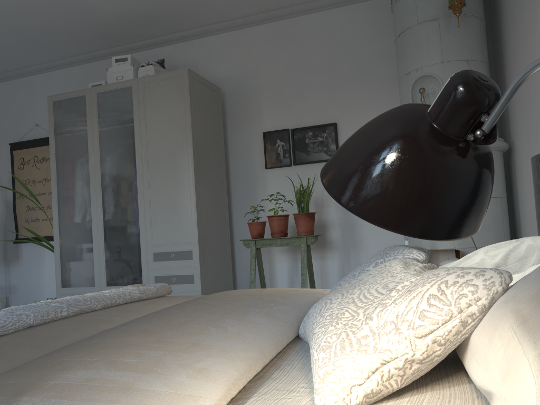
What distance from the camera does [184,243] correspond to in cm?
372

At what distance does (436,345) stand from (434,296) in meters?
0.08

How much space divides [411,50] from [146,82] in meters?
2.10

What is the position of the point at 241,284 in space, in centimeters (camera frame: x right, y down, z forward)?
(-26, 68, 435)

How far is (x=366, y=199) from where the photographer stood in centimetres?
39

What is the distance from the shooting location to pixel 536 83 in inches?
95.3

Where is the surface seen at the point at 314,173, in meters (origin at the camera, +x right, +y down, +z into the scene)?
(0.40, -0.34, 4.15)

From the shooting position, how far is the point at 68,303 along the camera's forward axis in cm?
170

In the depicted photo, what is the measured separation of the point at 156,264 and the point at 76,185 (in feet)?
11.0

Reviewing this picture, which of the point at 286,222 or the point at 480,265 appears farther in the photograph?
the point at 286,222

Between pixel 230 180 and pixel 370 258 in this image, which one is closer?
pixel 370 258

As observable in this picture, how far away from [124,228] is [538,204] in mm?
5727

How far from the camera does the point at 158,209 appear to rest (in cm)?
381

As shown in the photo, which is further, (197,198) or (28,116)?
(28,116)

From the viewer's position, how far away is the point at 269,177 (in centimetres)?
429

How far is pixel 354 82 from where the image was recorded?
4048 millimetres

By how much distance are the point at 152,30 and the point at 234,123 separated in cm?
120

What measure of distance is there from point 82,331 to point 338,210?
293cm

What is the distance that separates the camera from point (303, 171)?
13.7ft

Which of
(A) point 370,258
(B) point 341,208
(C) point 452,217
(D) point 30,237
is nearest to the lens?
(C) point 452,217

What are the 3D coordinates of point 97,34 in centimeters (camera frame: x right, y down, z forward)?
(-165, -169, 447)

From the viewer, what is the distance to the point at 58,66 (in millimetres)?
5060

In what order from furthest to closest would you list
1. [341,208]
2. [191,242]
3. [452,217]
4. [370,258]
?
1. [341,208]
2. [191,242]
3. [370,258]
4. [452,217]
